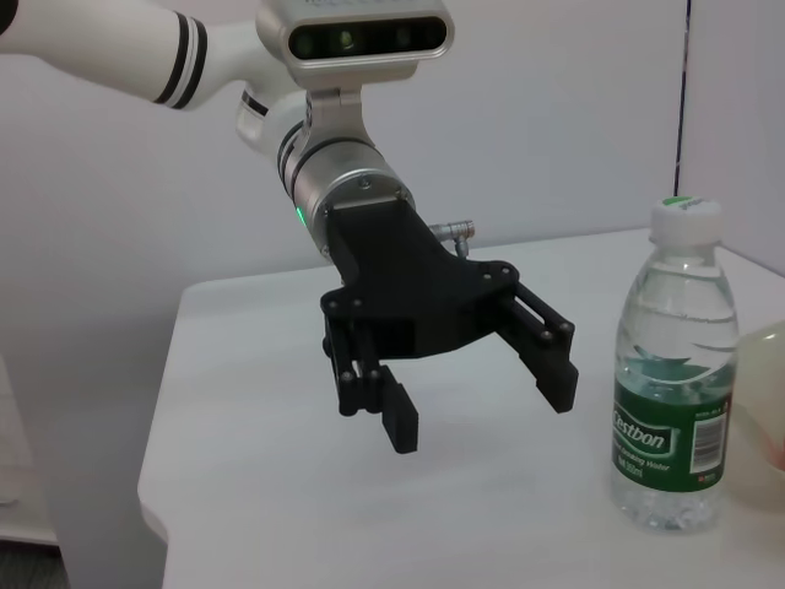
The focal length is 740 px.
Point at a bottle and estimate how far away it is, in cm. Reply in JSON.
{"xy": [673, 382], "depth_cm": 37.3}
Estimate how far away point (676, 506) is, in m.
0.397
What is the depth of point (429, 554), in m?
0.403
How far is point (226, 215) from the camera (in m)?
0.829
